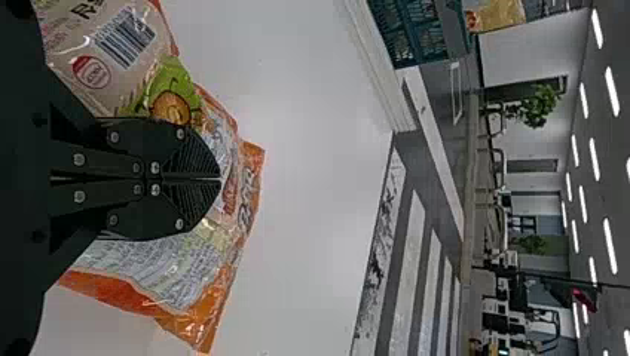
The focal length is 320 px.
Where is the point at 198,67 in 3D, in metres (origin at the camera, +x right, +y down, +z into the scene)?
(-0.103, -0.093, 0.272)

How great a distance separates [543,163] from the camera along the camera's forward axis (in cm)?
1051.9

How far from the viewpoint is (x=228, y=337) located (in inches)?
11.32

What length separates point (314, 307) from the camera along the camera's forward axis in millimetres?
407

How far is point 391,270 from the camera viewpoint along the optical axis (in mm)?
2791

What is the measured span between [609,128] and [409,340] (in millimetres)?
6734

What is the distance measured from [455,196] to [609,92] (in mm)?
4092

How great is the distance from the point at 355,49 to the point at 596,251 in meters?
10.042

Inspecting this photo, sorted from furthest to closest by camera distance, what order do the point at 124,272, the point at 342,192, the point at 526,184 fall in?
the point at 526,184 → the point at 342,192 → the point at 124,272

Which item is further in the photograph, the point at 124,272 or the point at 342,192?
the point at 342,192

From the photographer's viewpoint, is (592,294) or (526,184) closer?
(592,294)

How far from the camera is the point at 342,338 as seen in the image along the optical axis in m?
0.466

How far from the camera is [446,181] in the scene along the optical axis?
497.7 cm

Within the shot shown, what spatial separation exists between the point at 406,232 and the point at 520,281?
22.701 ft

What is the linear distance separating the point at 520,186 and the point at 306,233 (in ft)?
42.765

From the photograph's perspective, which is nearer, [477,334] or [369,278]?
[369,278]

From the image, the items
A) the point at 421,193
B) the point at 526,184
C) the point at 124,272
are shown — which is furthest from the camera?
the point at 526,184

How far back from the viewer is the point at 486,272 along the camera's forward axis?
19.244 ft

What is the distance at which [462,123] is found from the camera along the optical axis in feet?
21.454

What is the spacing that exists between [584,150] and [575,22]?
325.0 centimetres

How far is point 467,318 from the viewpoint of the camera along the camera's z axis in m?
6.032

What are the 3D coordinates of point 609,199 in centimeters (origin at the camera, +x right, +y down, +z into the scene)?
(619.3, 49.1, 683.7)

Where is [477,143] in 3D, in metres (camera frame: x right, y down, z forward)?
(3.510, -0.748, 7.161)
